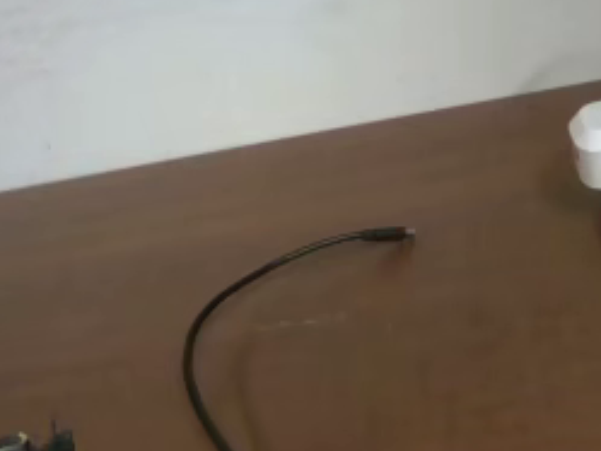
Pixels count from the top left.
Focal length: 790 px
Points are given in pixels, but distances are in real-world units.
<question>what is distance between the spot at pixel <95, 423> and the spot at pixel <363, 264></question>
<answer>~16.6 centimetres.</answer>
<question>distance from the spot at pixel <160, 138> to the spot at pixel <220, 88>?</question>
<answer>~7.2 centimetres.</answer>
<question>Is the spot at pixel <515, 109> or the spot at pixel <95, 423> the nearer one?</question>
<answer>The spot at pixel <95, 423>.</answer>
